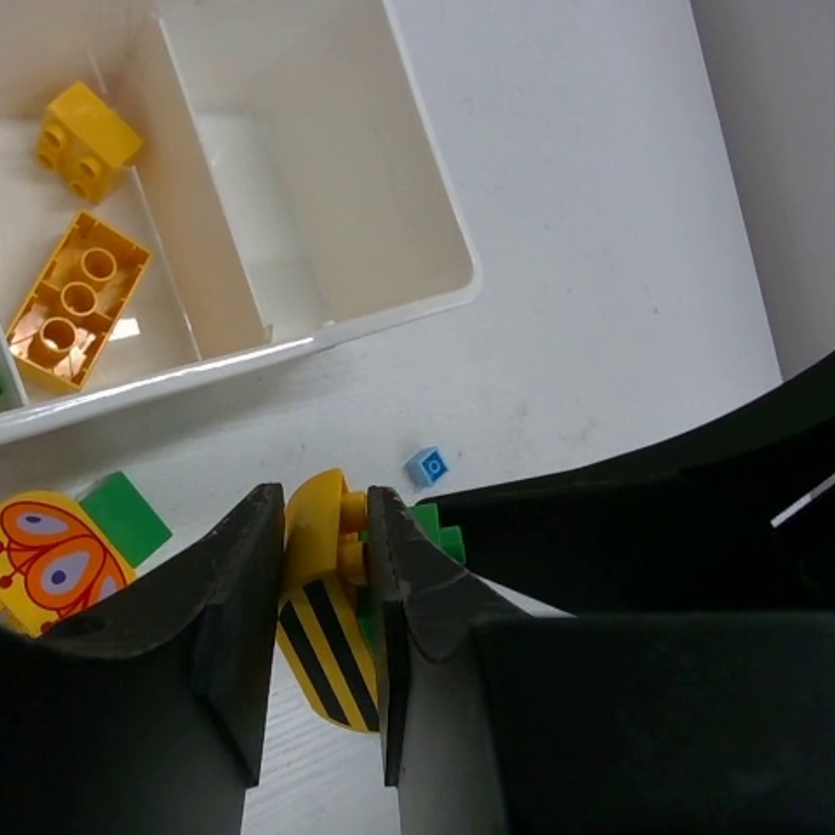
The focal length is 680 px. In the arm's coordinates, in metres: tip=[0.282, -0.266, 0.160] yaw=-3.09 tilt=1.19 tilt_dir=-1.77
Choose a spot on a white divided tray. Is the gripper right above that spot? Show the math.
White divided tray: pixel (286, 195)
Spot straight below the gripper: (335, 501)
Error right in the image ~ 0.057 m (measured parallel to the ground, though from here the point appears left of the landing spot)
Error up in the image ~ 0.170 m
Image right, in the arm's axes = (cos(yaw), sin(yaw)) = (cos(-3.09), sin(-3.09)) = (-0.999, -0.052)
Image up, in the arm's axes = (-sin(yaw), cos(yaw)) = (0.052, -0.999)
Move = error right * image right + error up * image up = 0.057 * (-0.999, -0.052) + 0.170 * (0.052, -0.999) = (-0.048, -0.173) m
New position = tip + move = (0.282, -0.266) + (-0.048, -0.173) = (0.234, -0.439) m
Distance to move = sqrt((-0.048)**2 + (-0.173)**2) = 0.180 m
Lined up (within 0.02 m)? 0.180 >= 0.02, so no
